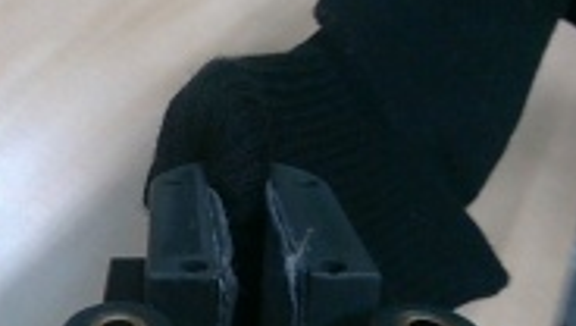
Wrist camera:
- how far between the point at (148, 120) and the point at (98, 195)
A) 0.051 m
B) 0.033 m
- A
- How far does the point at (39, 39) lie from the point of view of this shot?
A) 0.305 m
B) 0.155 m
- A
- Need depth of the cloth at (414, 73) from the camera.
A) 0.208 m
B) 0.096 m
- A
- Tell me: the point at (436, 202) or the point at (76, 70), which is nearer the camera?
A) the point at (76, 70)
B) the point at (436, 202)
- B
